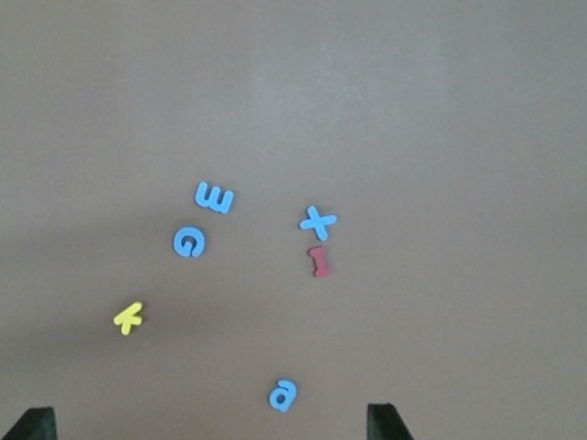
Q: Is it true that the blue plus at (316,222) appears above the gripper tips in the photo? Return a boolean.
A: True
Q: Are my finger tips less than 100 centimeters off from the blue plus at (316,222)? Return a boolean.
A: True
